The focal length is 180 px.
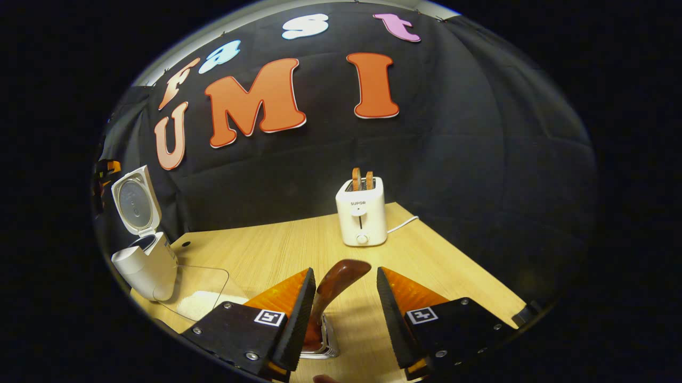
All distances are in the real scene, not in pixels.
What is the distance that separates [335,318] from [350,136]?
61.7 cm

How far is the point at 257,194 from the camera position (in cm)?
64.8

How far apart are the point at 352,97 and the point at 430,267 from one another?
64.9cm

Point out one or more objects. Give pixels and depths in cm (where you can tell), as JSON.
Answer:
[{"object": "metal chopstick holder", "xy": [325, 349]}, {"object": "wooden spoon", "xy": [334, 279]}, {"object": "white rice cooker", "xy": [143, 259]}, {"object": "wooden table", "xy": [442, 266], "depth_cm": 33.6}, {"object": "white toaster", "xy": [361, 213]}]

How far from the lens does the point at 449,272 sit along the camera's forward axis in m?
0.306

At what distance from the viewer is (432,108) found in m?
0.542

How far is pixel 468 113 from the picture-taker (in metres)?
0.474

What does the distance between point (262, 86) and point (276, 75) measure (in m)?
0.070

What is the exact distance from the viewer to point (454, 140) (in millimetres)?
556

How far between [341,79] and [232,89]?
17.11 inches

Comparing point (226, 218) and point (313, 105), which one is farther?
point (226, 218)

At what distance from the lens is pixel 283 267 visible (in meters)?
0.442

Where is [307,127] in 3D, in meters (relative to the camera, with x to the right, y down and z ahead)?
(-0.124, -0.279, 0.557)

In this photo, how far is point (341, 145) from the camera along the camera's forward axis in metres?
0.599

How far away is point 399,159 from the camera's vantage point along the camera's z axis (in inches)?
25.48

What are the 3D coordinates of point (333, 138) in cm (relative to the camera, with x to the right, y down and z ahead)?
(-3.1, -23.8, 58.4)

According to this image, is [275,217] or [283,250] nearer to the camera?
[283,250]
